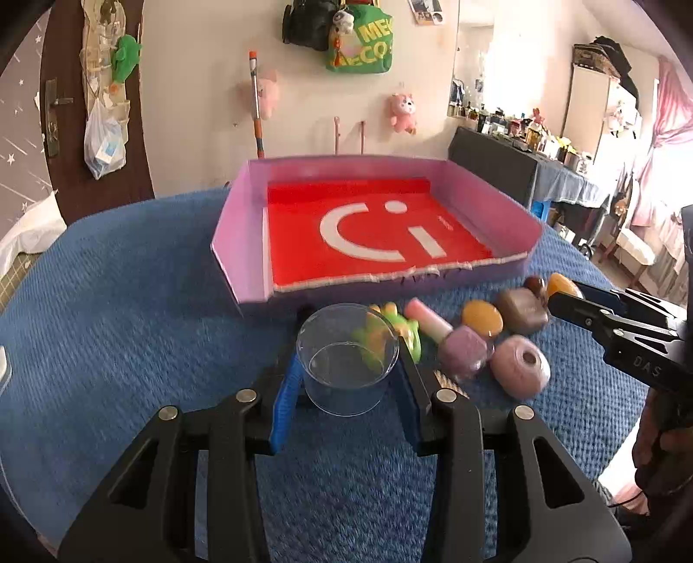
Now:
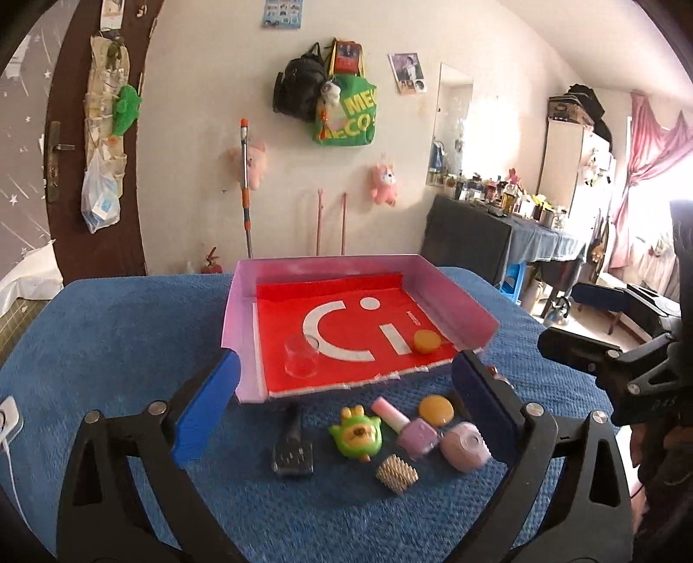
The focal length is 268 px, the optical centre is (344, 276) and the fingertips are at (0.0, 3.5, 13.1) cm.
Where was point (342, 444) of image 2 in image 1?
[369, 355]
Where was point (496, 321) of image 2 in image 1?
[540, 226]
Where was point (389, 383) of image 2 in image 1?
[425, 280]
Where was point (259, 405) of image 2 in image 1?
[263, 305]
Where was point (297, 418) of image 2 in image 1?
[311, 321]
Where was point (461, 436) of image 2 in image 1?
[516, 350]
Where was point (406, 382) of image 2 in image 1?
[444, 286]
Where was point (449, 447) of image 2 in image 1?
[502, 365]
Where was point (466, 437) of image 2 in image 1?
[521, 353]
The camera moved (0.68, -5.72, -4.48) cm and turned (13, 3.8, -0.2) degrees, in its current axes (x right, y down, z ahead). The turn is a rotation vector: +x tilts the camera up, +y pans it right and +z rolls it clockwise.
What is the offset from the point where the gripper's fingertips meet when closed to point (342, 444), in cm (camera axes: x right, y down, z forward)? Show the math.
In image 1: (369, 355)
Lens distortion: too large to triangulate
Estimated depth ≈ 19.0 cm
Right of the camera ≈ -0.1 cm
Down from the camera ≈ 13.9 cm
From the fingertips = (right, down, depth) - fingertips = (-0.1, 13.9, 19.0) - (0.0, 3.5, 13.1) = (-0.1, 10.4, 5.9) cm
Between the fingers? no
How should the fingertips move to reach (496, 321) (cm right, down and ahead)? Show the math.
In image 1: (540, 226)
Lens distortion: too large to triangulate
Estimated depth ≈ 29.8 cm
Right of the camera ≈ 19.3 cm
Down from the camera ≈ 5.6 cm
From the fingertips = (right, down, depth) - fingertips = (19.3, 5.6, 29.8) - (0.0, 3.5, 13.1) = (19.3, 2.1, 16.7) cm
Between the fingers? no
